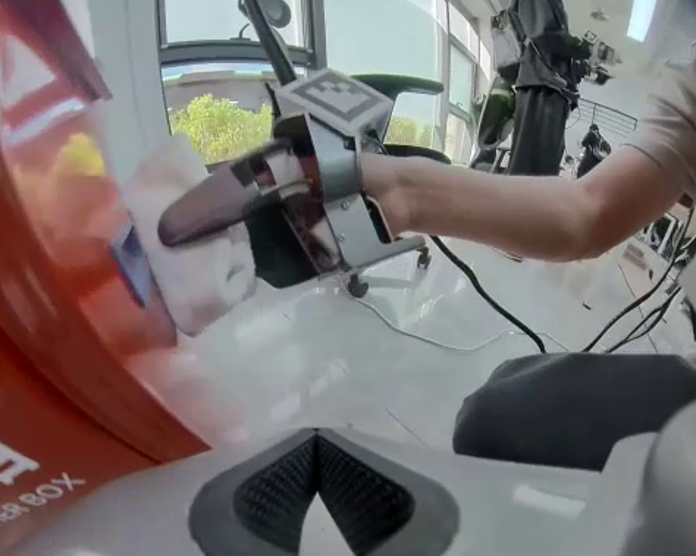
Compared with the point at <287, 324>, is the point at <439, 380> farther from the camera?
No.
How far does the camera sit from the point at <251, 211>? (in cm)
13.9 cm.
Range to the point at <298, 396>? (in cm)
42.5 cm.
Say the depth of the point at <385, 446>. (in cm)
7.6 cm.
